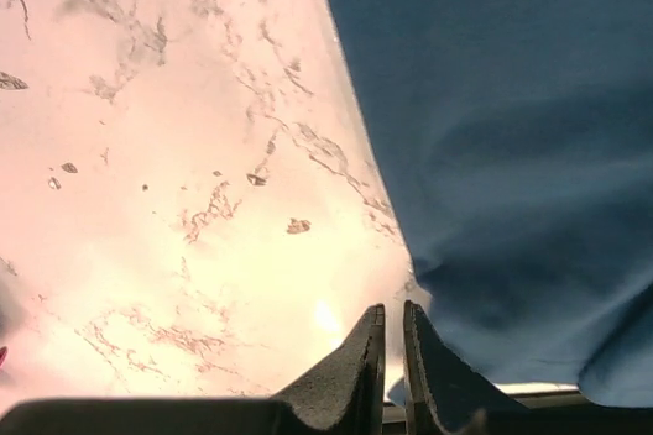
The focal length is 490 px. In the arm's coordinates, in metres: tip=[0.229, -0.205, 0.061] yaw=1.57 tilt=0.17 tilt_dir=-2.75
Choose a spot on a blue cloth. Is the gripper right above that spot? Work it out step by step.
Blue cloth: pixel (576, 115)
Spot straight below the gripper: (401, 225)
Offset right in the image ≈ 0.055 m
Offset up in the image ≈ 0.047 m
Image right, in the arm's axes = (cos(yaw), sin(yaw)) = (cos(1.57), sin(1.57)) = (0.001, 1.000)
Image up, in the arm's axes = (-sin(yaw), cos(yaw)) = (-1.000, 0.001)
Move = offset right × image right + offset up × image up = 0.055 × (0.001, 1.000) + 0.047 × (-1.000, 0.001) = (-0.047, 0.055) m
New position = tip + move = (0.229, -0.205) + (-0.047, 0.055) = (0.182, -0.150) m
Distance to move = √((-0.047)² + 0.055²) = 0.072 m
Lined up (within 0.02 m)? 0.072 ≥ 0.02, so no
